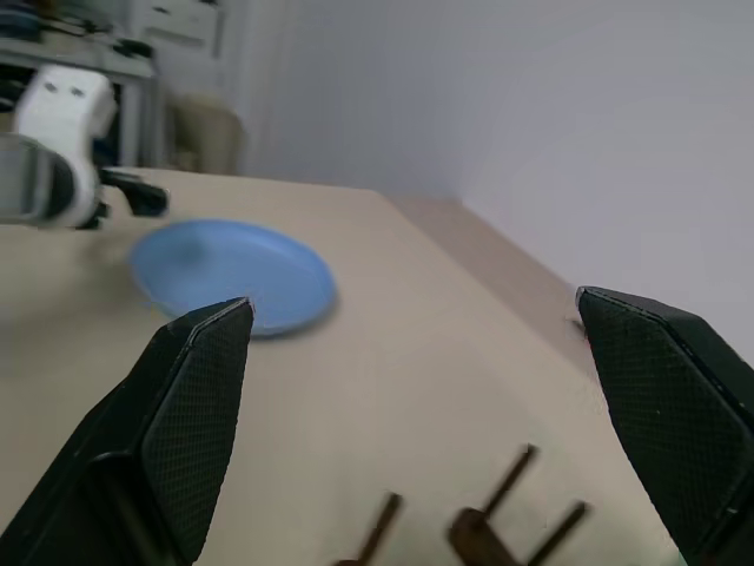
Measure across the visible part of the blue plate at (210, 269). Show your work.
True size ≈ 19.7 cm
Edges: (132, 251), (333, 299)
Size in the image = √((333 − 132)² + (299 − 251)²) = 207 px
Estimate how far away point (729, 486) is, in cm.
6.1
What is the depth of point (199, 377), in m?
0.07
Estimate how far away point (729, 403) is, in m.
0.06
